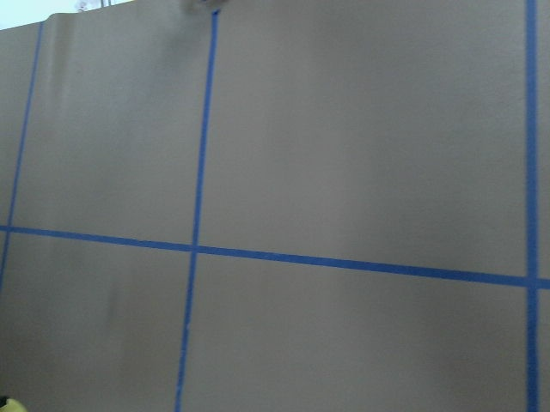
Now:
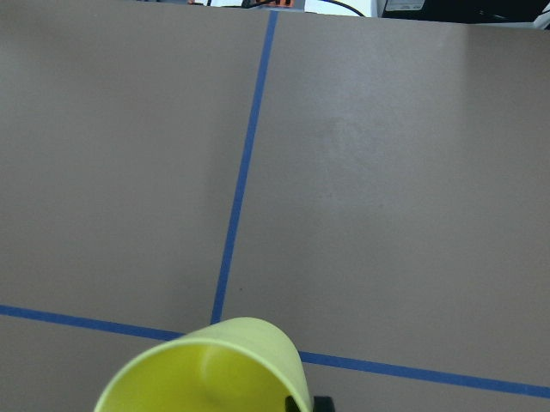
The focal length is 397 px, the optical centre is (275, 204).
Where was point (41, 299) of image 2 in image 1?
[336, 247]
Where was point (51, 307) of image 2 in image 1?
[347, 253]
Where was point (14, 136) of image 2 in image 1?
[281, 104]
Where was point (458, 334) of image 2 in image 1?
out of view
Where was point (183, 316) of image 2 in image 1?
[488, 255]
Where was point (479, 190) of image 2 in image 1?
out of view
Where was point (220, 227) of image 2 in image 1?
[516, 161]
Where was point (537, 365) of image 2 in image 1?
out of view
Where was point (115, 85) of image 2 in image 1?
[370, 36]
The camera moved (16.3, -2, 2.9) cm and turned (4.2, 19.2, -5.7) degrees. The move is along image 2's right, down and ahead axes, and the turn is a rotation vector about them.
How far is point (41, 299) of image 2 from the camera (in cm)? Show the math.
In image 1: (336, 247)
Lens distortion: small
Corrected for the turn = (336, 247) rotated by (-4.2, -19.2, 5.7) degrees = (196, 277)
Parallax in x = 196 − 41 = 155 px
Pixels from centre = 196 − 275 = -79 px
Depth = (focal length × move right − pixels from centre × move ahead) / parallax = (397 × 16.3 − (-79) × 2.9) / 155 = (6471.1 − (-229.1)) / 155 = 6700.2 / 155 = 43.2 cm
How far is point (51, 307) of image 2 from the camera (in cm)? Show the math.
In image 1: (347, 253)
Lens distortion: small
Corrected for the turn = (347, 253) rotated by (-4.2, -19.2, 5.7) degrees = (206, 283)
Parallax in x = 206 − 51 = 155 px
Pixels from centre = 206 − 275 = -69 px
Depth = (focal length × move right − pixels from centre × move ahead) / parallax = (397 × 16.3 − (-69) × 2.9) / 155 = (6471.1 − (-200.1)) / 155 = 6671.2 / 155 = 43.0 cm
